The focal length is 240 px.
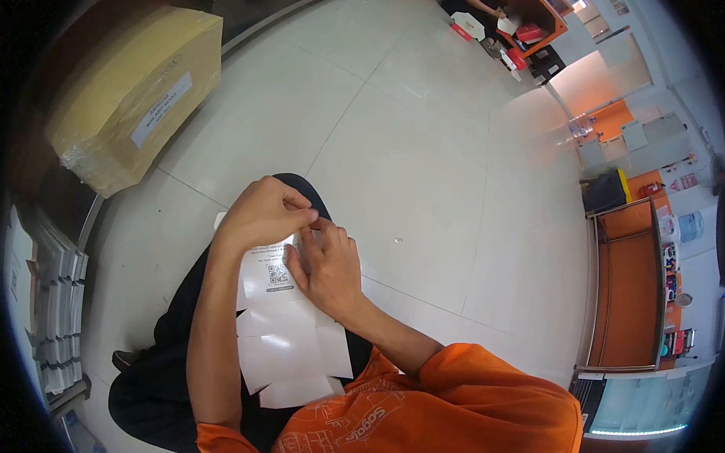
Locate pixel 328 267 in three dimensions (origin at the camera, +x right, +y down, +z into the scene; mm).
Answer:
(-42, 51, 294)

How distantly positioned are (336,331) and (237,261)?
0.207m

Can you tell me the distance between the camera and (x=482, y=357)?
0.277 meters

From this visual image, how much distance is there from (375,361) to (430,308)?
0.971 ft

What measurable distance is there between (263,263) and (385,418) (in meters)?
0.270

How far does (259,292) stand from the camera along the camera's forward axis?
0.320 metres

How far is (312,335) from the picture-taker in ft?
1.144

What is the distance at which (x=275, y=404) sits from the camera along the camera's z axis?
292 millimetres

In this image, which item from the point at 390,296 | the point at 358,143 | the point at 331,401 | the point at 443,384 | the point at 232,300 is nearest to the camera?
the point at 232,300

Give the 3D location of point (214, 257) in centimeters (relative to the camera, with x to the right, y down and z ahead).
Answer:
(-14.7, 3.0, 20.6)

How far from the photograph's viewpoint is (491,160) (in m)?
0.920

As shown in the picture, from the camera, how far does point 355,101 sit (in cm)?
68.7

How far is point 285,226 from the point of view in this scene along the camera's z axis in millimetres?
260

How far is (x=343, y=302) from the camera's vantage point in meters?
0.309

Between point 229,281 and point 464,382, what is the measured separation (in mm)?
293

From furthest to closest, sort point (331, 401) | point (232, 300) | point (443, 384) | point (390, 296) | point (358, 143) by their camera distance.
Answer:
point (358, 143)
point (390, 296)
point (331, 401)
point (443, 384)
point (232, 300)

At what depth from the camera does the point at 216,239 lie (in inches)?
8.47

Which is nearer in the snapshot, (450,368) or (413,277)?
(450,368)

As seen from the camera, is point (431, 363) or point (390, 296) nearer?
point (431, 363)

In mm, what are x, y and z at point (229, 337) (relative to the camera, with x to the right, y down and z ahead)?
(-144, 119, 210)

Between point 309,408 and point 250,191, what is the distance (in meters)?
0.332

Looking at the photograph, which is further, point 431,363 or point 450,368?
point 431,363

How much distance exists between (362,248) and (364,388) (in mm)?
340
